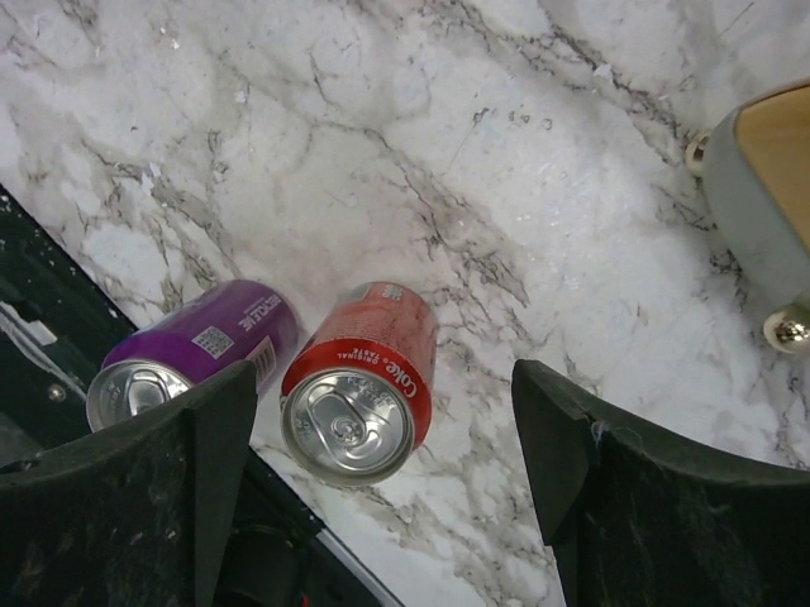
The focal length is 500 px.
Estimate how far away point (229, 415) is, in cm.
12.3
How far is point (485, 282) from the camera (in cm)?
29.3
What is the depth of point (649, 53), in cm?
25.0
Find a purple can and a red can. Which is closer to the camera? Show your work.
Purple can: pixel (241, 321), depth ≈ 24.7 cm
Red can: pixel (356, 388), depth ≈ 19.3 cm
Compare the depths: 19.3 < 24.7
Closer: red can
